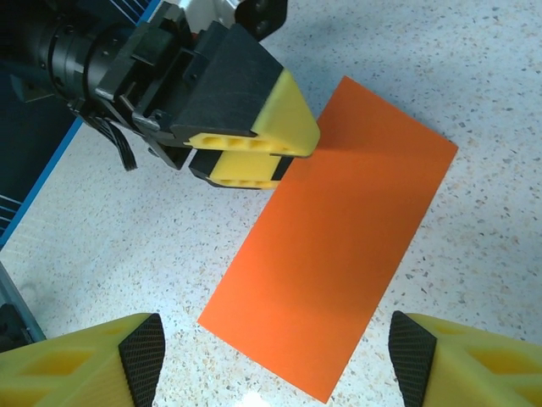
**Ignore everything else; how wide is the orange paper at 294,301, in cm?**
9.2

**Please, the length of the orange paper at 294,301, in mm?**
185

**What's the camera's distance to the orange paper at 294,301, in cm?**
20.5

